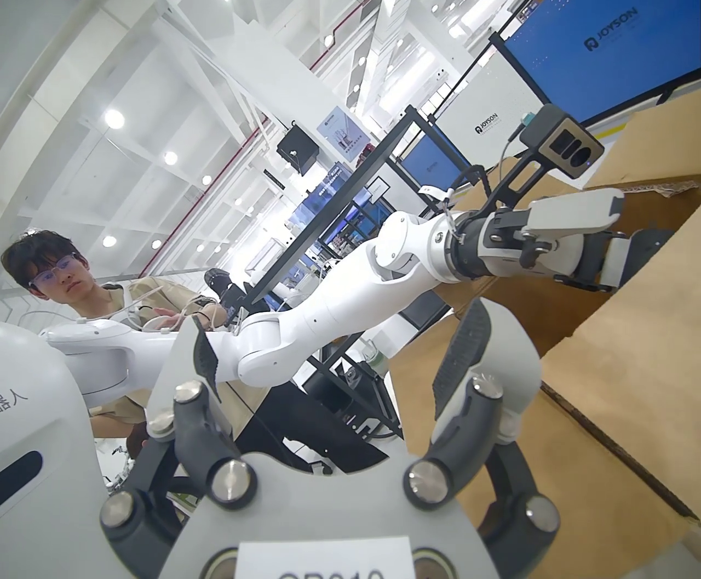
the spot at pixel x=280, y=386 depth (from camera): 91cm
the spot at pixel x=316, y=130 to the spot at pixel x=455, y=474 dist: 457cm
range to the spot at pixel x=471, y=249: 25cm
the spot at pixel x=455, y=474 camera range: 6cm
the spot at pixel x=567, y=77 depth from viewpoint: 189cm
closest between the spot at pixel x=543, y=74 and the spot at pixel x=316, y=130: the spot at pixel x=543, y=74
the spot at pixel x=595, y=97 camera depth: 186cm
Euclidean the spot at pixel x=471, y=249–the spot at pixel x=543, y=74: 294cm
